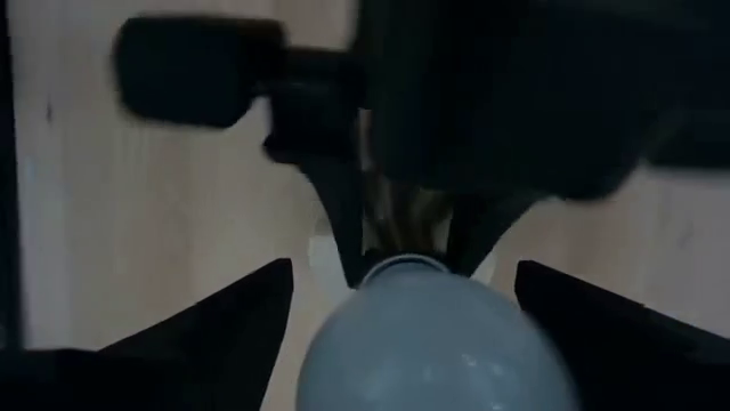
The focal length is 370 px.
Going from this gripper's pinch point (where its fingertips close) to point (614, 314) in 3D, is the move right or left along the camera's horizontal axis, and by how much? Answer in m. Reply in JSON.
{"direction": "right", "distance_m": 0.037}

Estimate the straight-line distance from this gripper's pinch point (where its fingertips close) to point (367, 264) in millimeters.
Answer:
43

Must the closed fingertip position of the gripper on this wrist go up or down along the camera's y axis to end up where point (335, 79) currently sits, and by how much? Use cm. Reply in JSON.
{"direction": "up", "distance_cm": 5.5}

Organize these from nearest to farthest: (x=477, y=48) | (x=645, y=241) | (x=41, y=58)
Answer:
(x=477, y=48) < (x=645, y=241) < (x=41, y=58)

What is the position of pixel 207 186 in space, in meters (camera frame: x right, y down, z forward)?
(-0.094, -0.012, 0.215)

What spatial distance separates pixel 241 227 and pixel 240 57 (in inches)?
5.42

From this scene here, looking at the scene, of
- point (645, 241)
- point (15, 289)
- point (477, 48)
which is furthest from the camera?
point (15, 289)

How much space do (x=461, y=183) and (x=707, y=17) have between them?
0.036m

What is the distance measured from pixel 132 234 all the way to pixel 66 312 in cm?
7.4

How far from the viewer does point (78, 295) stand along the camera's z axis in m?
0.235

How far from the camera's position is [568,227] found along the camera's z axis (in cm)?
19.4

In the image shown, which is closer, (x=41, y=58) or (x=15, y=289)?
(x=41, y=58)

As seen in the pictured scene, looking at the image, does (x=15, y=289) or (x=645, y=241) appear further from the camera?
(x=15, y=289)

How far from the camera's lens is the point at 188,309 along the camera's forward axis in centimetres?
7.3

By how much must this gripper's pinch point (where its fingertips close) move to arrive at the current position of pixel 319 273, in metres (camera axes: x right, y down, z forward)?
(-0.039, 0.019, 0.103)

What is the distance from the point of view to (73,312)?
23.7 cm

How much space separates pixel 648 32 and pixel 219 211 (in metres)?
0.211

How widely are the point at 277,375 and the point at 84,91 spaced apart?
203 millimetres

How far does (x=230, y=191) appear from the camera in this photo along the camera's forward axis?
0.699ft

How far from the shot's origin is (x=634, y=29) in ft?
0.141

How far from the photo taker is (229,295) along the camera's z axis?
0.261 feet

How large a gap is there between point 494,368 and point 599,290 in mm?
33

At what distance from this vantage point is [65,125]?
21.9 cm

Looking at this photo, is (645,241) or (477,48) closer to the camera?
(477,48)

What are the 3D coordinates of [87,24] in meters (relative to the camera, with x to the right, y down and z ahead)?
(-0.160, -0.104, 0.208)

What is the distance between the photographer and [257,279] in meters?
0.089

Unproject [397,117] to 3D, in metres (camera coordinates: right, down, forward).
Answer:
(0.005, -0.015, 0.061)
